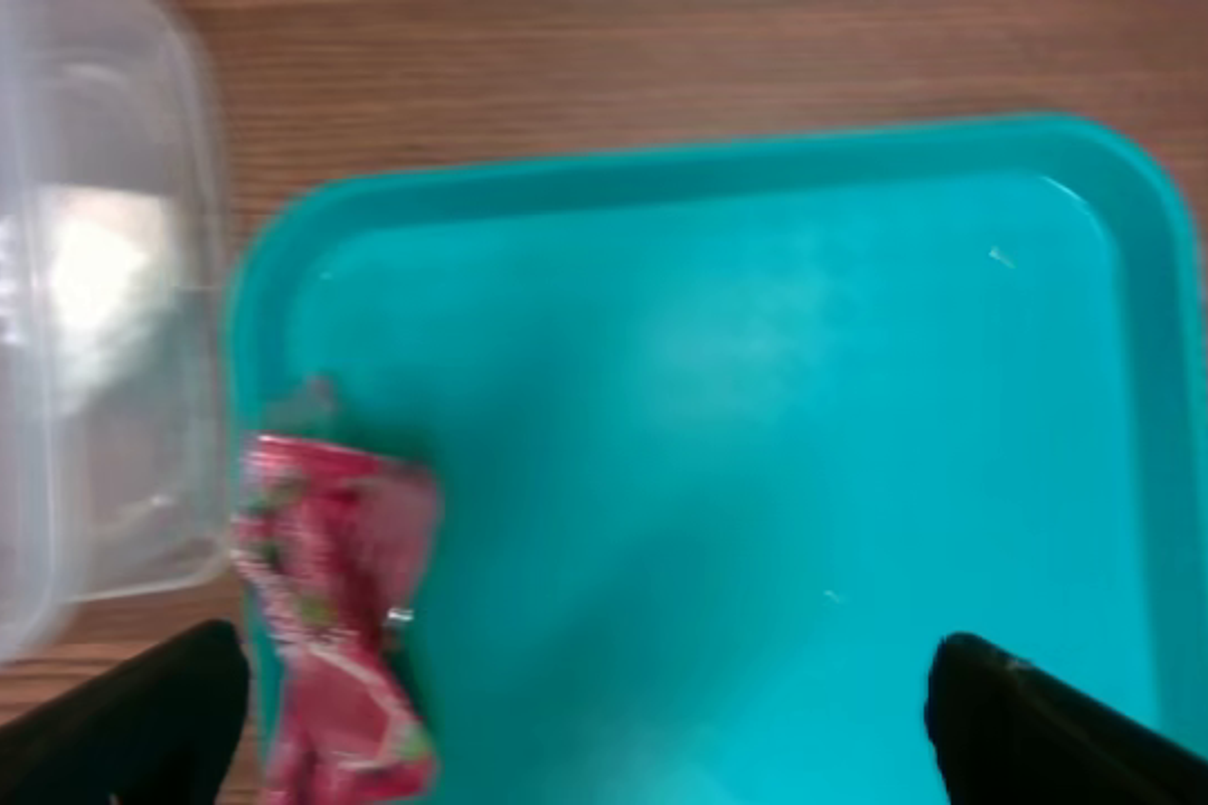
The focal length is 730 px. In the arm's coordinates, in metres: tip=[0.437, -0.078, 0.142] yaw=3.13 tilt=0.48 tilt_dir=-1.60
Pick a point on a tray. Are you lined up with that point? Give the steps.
Tray: at (790, 379)
Spot straight below the gripper: (582, 518)
Gap right in the picture ≈ 0.068 m
Gap up in the picture ≈ 0.047 m
Picture right, in the arm's axes = (cos(yaw), sin(yaw)) = (cos(3.13), sin(3.13)) = (-1.000, 0.012)
Picture up, in the arm's axes = (-sin(yaw), cos(yaw)) = (-0.012, -1.000)
Move = gap right · picture right + gap up · picture up = 0.068 · (-1.000, 0.012) + 0.047 · (-0.012, -1.000) = (-0.069, -0.046) m
Target = tip + move = (0.437, -0.078) + (-0.069, -0.046) = (0.368, -0.124) m
Length of the move = √((-0.069)² + (-0.046)²) = 0.083 m
Lined up (within 0.02 m)? 0.083 ≥ 0.02, so no
